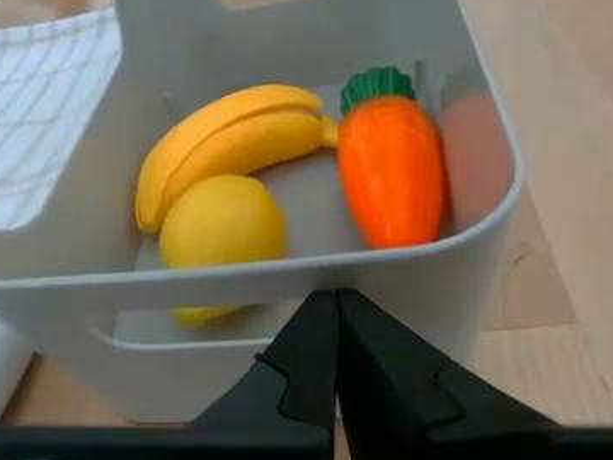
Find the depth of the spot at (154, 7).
About 10.3 inches.

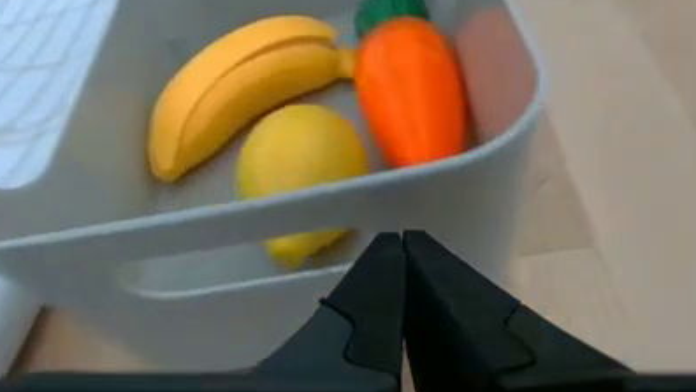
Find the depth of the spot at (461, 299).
About 3.0 inches.

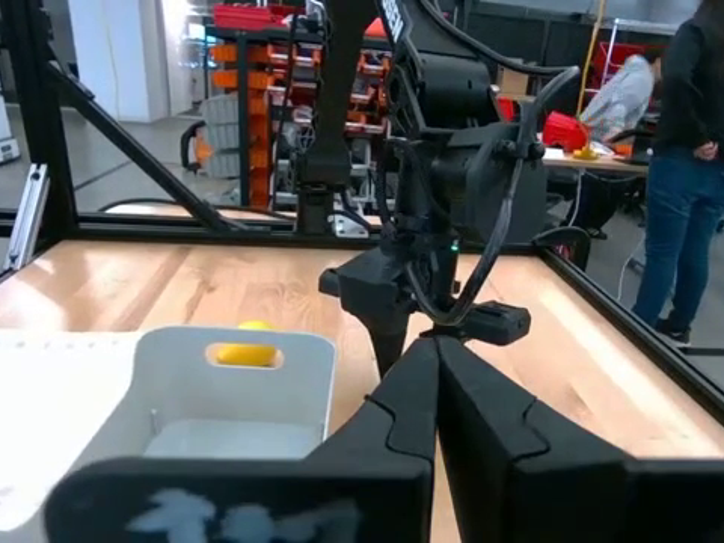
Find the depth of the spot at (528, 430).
About 2.5 inches.

